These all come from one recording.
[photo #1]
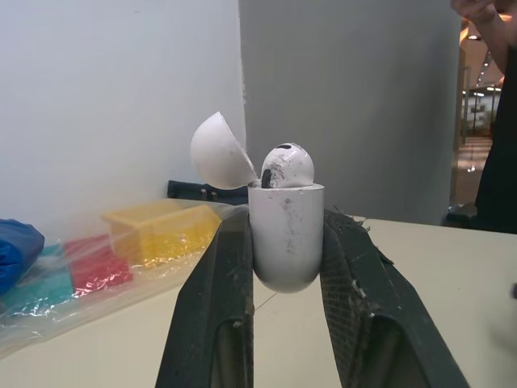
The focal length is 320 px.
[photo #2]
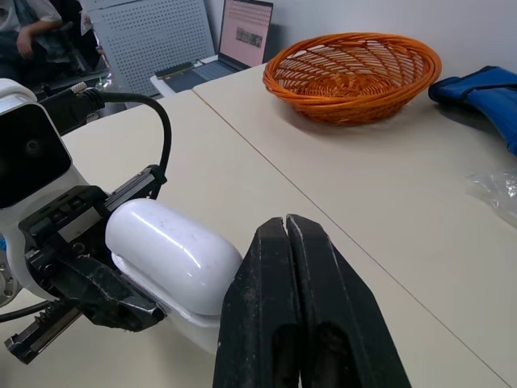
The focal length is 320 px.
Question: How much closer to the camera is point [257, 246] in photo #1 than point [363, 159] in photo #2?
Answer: 36.0 centimeters.

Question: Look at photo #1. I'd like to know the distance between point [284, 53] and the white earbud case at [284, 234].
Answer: 87.7 centimeters.

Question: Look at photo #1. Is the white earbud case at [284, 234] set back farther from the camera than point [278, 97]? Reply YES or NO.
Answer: NO.

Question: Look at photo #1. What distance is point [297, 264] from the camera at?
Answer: 7.9 centimeters.

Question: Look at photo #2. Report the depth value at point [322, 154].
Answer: 46.2 centimeters.

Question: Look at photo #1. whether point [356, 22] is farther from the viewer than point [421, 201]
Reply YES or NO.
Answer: NO.

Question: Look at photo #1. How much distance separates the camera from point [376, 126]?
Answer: 84.6 centimeters.

